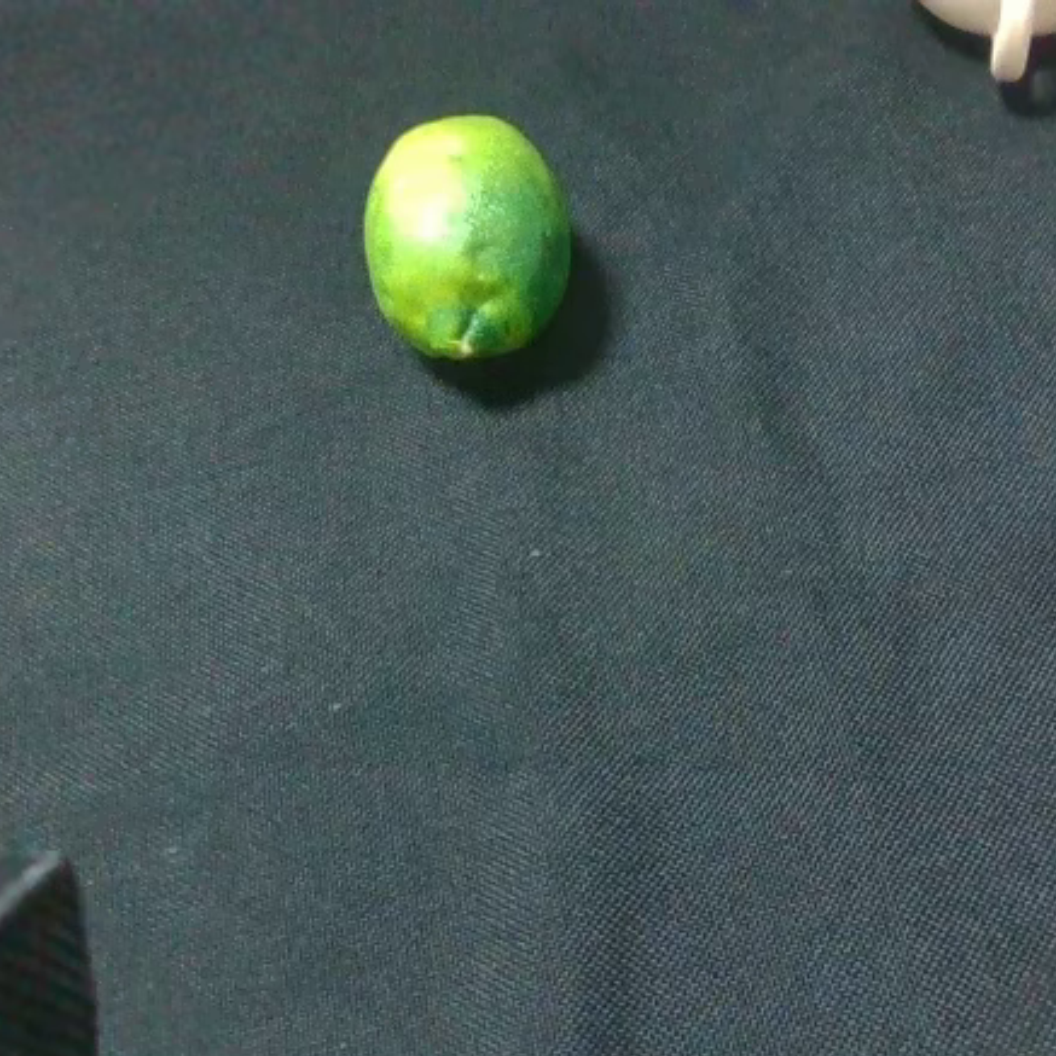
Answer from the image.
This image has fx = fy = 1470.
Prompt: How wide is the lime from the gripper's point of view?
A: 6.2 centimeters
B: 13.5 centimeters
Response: A

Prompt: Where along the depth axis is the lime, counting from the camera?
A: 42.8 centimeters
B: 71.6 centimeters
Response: A

